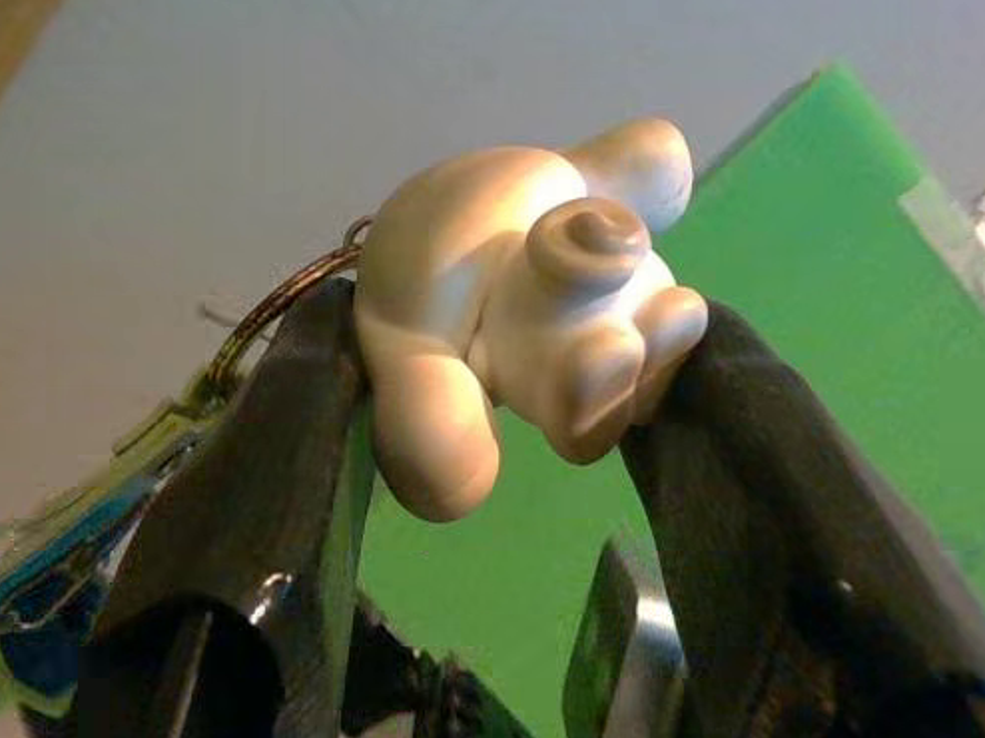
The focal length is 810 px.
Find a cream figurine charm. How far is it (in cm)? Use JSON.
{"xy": [515, 288], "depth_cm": 8.4}
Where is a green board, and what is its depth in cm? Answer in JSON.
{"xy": [798, 234], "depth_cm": 42.7}
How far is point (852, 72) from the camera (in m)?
0.40
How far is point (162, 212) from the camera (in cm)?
40.6
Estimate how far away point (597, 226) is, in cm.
8.0
